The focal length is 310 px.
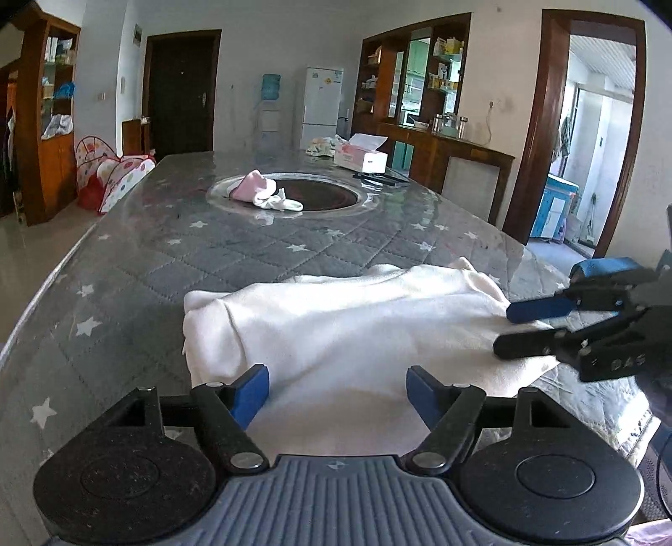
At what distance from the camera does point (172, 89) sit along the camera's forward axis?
312.9cm

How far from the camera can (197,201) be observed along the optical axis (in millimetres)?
459

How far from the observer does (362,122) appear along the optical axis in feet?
13.04

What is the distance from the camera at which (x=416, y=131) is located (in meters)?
1.77

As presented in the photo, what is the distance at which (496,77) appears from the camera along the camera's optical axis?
1.76 m

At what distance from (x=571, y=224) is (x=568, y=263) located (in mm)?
893

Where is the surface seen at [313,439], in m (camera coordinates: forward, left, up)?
(0.136, 0.011, -0.068)

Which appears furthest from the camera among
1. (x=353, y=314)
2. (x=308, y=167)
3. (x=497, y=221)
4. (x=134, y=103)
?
(x=134, y=103)

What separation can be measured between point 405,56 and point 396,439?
434.5 centimetres

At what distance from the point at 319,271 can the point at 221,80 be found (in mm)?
4398

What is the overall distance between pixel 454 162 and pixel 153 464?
290.9 centimetres

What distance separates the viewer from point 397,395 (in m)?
0.16

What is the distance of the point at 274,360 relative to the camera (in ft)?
0.56

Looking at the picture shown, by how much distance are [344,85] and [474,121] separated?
248.6 cm

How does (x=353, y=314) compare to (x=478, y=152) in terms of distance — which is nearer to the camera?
(x=353, y=314)

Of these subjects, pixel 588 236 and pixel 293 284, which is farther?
pixel 588 236

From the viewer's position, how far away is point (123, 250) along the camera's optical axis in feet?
0.99

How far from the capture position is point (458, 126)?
2.06 metres

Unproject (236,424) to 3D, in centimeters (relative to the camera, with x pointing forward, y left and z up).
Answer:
(7.3, 2.6, -3.3)

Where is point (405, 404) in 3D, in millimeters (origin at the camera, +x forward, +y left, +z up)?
(155, -36, -58)

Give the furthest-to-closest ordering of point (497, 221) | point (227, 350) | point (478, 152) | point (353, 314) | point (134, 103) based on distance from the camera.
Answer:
1. point (134, 103)
2. point (497, 221)
3. point (478, 152)
4. point (353, 314)
5. point (227, 350)

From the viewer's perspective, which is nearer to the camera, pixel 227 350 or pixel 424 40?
pixel 227 350

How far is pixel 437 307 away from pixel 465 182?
2.59 metres
